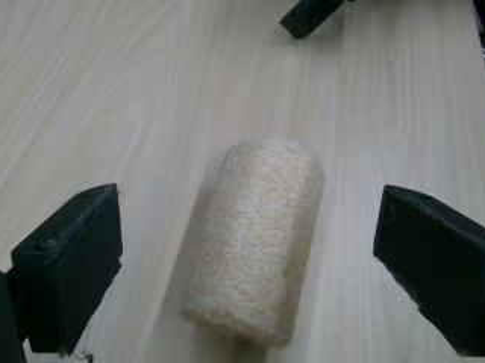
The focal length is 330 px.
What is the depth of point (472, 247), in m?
0.07
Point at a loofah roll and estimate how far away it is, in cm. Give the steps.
Position in the image: (256, 241)
Opposite edges: (234, 335), (274, 138)
Size in pixels = √((274 - 234)² + (335 - 138)²) = 201 px
Actual size ≈ 8.1 cm
Distance from the camera = focal length · actual size / size in pixels = 330 · 8.1 / 201 = 13.3 cm
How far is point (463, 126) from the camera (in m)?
0.21
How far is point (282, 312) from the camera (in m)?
0.12
